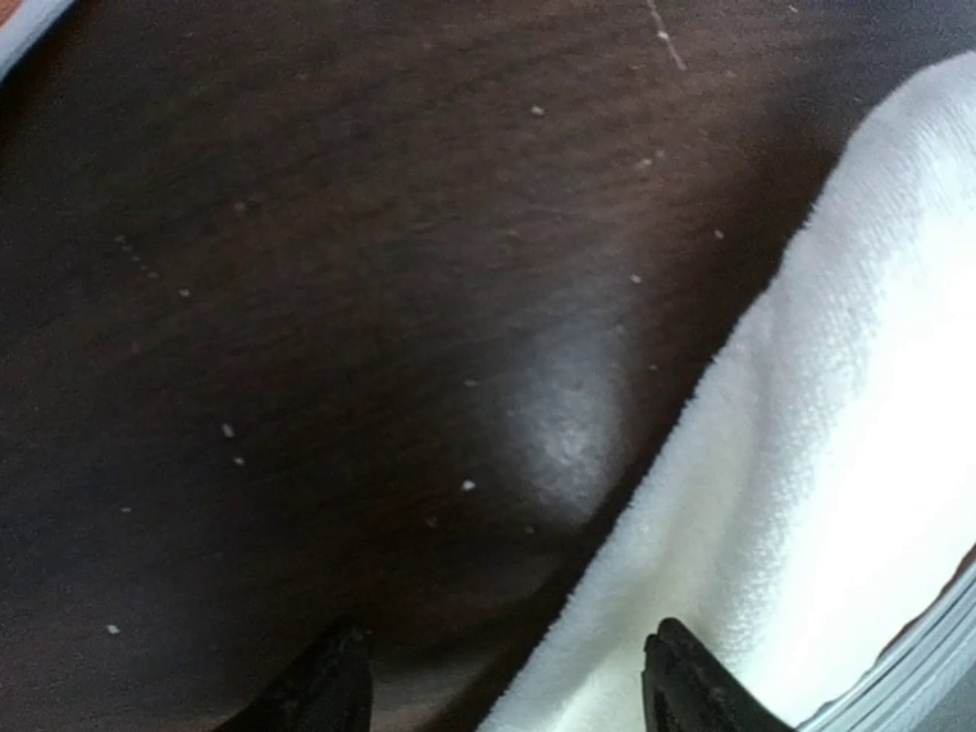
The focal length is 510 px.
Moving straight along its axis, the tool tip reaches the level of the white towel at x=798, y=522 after 0.6in.
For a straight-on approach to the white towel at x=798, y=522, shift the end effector 2.6in right and 0.6in up.
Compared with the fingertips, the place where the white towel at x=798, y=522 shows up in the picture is higher.
